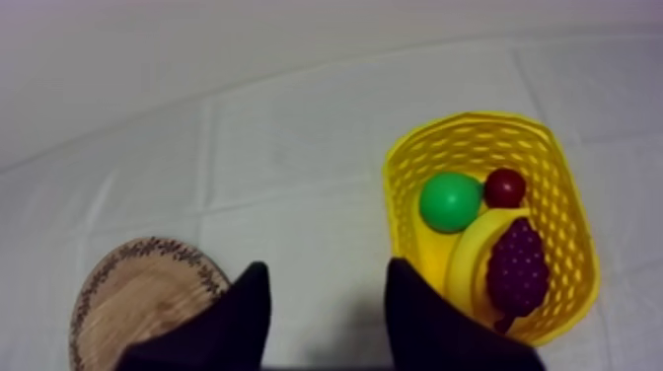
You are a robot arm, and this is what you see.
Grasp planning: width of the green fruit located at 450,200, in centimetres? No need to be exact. 6 centimetres.
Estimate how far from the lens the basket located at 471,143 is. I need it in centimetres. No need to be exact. 39 centimetres.
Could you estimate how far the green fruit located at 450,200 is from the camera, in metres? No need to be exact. 0.37 metres.
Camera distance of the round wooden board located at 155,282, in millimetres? 449 millimetres.
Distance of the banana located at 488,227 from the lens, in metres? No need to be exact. 0.37 metres.
